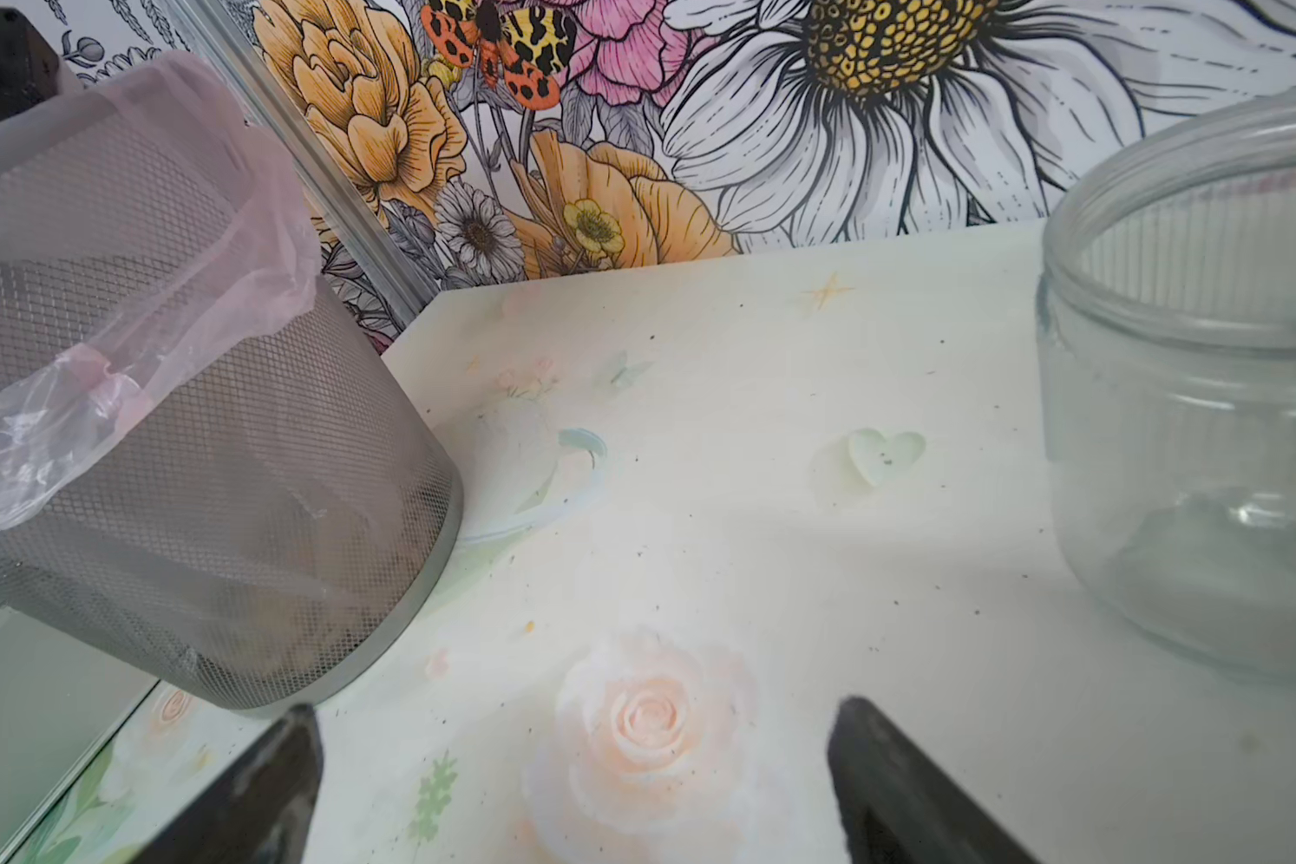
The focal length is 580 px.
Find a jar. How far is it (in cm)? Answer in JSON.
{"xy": [1259, 466], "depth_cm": 11.4}
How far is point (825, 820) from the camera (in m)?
0.196
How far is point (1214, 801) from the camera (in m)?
0.157
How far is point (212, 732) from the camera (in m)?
0.382
